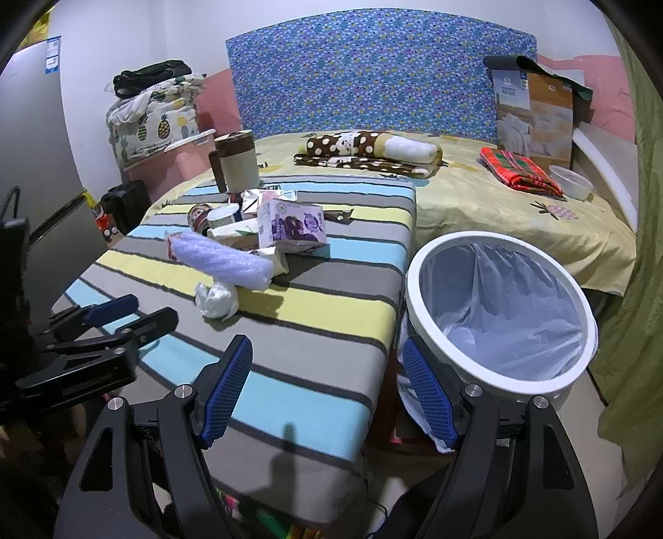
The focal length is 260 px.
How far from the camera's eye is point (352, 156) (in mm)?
821

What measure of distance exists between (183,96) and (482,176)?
4.749 feet

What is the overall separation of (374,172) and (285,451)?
79.5 centimetres

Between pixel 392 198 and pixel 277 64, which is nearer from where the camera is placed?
pixel 392 198

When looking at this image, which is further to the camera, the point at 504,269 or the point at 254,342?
the point at 504,269

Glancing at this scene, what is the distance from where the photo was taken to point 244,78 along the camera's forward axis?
4.120 ft

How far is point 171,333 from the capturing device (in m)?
0.232

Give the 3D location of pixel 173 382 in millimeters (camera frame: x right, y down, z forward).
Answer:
(-135, 96, 186)

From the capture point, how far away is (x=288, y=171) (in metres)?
0.848

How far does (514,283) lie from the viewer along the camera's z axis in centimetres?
30.1

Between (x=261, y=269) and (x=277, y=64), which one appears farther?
(x=277, y=64)

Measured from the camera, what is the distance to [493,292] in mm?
328

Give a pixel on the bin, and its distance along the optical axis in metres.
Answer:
(497, 311), 0.331 metres

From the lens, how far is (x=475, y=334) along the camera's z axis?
0.355 metres

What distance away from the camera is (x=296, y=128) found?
143.1cm

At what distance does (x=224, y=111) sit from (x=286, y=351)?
184.4cm

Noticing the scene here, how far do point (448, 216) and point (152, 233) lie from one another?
2.212 feet

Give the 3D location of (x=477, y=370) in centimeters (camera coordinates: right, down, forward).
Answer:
(11.8, 7.3, 16.1)
